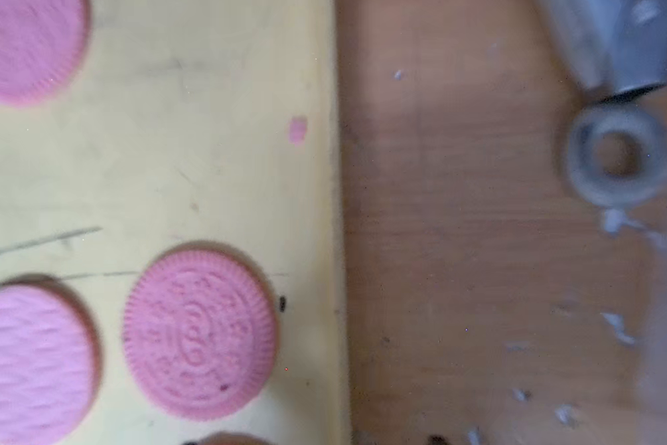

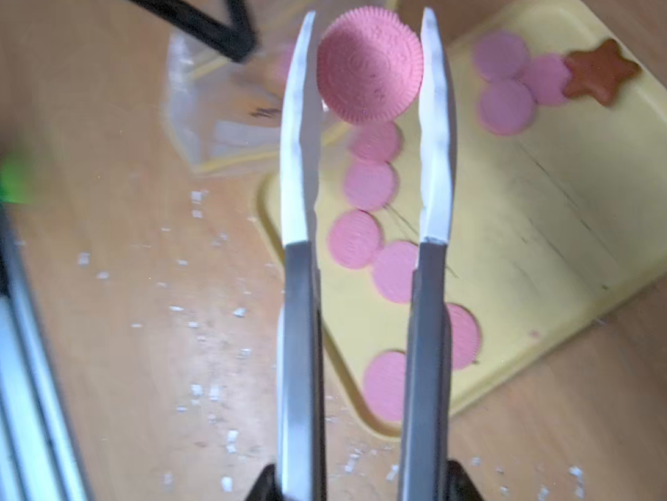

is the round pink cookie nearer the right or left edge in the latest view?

Right.

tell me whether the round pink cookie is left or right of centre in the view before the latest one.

Left.

